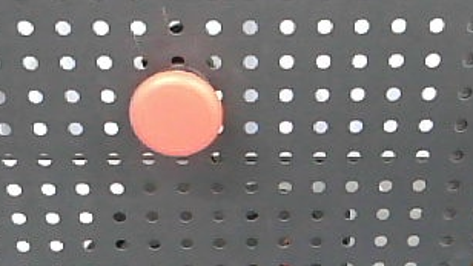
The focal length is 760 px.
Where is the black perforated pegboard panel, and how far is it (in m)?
(160, 145), 0.319 m
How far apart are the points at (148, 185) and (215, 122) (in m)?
0.057
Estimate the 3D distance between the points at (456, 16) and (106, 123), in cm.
15.9
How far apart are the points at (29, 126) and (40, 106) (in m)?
0.011
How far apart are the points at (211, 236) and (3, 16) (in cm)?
13.8
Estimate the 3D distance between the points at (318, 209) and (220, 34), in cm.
9.7
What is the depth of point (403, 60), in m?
0.325
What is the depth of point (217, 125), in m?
0.316
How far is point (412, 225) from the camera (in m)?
0.364
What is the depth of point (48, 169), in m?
0.348
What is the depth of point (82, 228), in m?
0.362
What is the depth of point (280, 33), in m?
0.322
